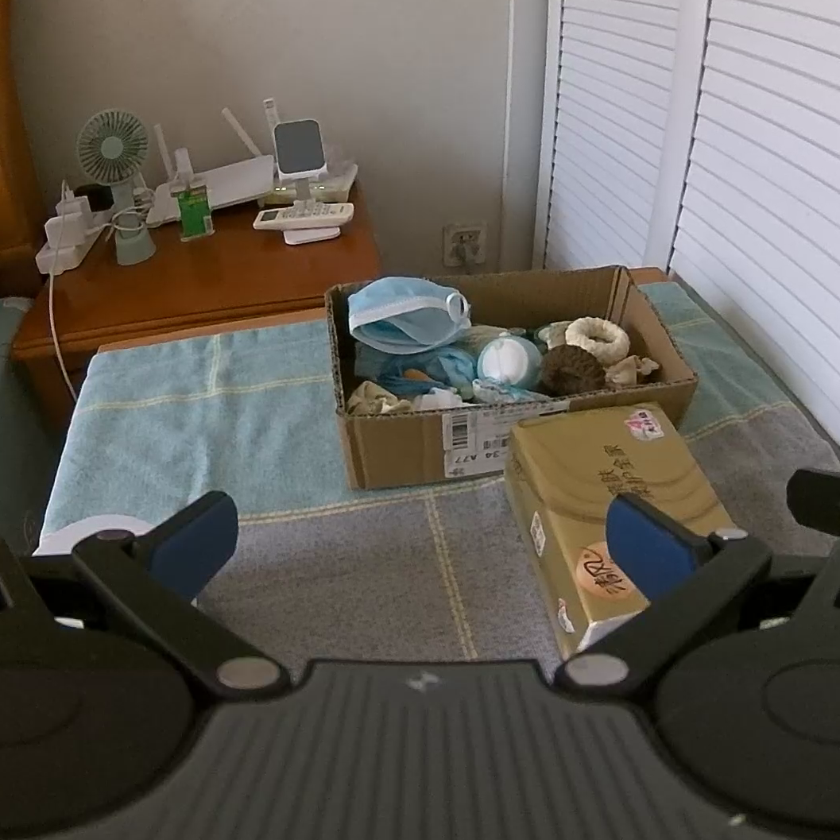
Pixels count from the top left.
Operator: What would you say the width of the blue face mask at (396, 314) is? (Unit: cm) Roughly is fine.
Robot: Something like 5cm.
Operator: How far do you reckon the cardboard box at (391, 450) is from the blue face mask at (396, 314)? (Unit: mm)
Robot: 91mm
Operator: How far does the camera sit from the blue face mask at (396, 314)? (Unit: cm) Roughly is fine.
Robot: Depth: 38cm.
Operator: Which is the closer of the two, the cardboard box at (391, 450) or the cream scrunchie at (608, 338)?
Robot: The cardboard box is closest.
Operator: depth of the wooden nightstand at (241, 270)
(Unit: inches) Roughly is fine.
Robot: Somewhere near 28in.
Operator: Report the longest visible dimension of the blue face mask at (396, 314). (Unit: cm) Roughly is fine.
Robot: 8cm or so.
